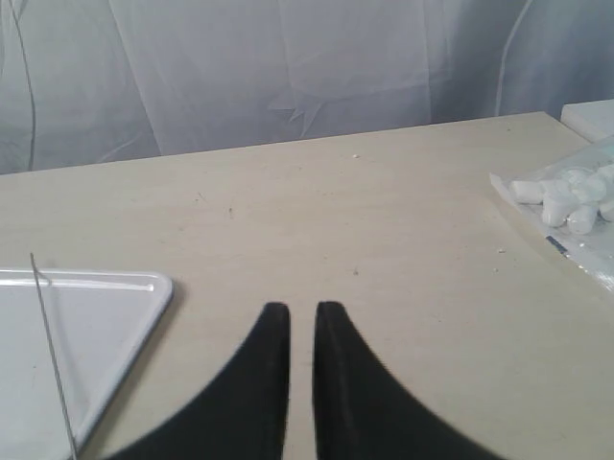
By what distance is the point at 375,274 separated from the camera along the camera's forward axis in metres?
0.421

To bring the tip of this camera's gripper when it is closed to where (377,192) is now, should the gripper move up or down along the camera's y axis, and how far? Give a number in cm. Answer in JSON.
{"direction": "up", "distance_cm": 5.4}

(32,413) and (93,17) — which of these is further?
(93,17)

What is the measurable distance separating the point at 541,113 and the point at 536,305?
0.420 m

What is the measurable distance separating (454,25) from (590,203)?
1.337 feet

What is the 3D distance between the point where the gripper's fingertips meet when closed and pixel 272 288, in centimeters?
30.3

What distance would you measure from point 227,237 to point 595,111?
0.516m

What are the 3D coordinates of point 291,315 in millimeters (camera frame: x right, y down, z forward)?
(-12, 86, 388)

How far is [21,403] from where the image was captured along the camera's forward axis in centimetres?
33.4

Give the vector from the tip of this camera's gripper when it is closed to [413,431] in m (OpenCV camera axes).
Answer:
(0.016, -0.001, -0.054)

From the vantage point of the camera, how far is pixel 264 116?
0.815 meters

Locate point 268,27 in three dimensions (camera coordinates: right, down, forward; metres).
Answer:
(-0.058, -0.285, 0.737)

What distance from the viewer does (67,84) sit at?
0.793 m

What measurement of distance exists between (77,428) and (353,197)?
346 millimetres

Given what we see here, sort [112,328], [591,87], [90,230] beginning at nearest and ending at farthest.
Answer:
[112,328] → [90,230] → [591,87]

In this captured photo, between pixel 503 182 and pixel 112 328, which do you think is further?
pixel 503 182

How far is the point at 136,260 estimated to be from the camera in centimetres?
48.0

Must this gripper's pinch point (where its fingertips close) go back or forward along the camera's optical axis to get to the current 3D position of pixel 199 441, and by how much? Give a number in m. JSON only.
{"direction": "back", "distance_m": 0.058}

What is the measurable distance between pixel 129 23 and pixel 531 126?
0.614 metres

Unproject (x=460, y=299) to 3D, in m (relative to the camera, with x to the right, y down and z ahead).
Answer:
(0.125, 0.072, 0.383)

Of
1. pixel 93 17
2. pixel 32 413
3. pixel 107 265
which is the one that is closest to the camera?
pixel 32 413

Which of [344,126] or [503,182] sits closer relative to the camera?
[503,182]

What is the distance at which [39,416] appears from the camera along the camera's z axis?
325 mm

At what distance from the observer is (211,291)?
16.71 inches

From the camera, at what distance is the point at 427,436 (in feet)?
0.213

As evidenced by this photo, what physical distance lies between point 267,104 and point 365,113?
0.168 metres

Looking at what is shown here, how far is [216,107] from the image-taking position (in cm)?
80.6
